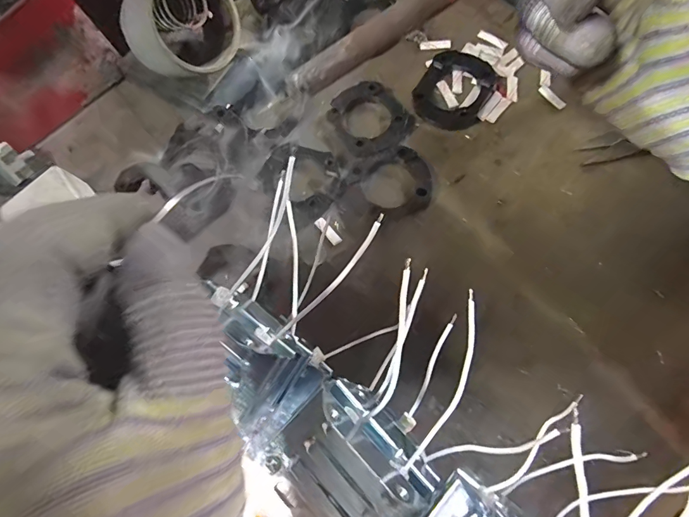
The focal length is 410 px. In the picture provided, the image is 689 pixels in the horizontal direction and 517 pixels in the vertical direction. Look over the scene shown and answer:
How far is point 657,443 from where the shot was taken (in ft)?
0.737

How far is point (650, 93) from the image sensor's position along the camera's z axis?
6.65 inches

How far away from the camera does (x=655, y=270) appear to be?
10.07 inches

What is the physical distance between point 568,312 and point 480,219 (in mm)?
79

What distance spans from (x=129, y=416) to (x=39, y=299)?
0.106ft

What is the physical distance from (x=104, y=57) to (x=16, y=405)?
340mm

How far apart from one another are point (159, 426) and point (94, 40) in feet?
1.105

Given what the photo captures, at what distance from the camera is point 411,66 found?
0.325 metres

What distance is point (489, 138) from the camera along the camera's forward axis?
295 mm

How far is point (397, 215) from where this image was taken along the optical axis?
0.283 meters

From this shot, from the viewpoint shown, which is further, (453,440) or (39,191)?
(39,191)

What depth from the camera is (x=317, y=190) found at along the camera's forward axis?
0.293 metres

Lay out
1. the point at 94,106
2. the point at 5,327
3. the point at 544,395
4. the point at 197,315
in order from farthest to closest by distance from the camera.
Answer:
the point at 94,106, the point at 544,395, the point at 197,315, the point at 5,327

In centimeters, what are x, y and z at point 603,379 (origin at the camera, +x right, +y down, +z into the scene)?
(15.0, 7.0, 23.6)

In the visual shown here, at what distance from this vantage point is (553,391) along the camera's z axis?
0.237 meters

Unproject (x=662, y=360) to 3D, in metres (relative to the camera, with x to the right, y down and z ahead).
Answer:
(0.184, 0.059, 0.236)

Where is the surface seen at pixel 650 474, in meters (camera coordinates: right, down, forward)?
(0.166, 0.117, 0.221)

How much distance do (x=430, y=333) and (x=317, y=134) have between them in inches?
6.64

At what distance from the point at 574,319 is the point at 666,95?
0.434 feet

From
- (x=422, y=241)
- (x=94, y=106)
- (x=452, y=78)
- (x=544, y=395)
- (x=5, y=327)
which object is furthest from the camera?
(x=94, y=106)

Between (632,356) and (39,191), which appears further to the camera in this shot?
(39,191)

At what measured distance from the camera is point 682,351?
239 mm

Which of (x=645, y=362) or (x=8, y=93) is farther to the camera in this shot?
(x=8, y=93)
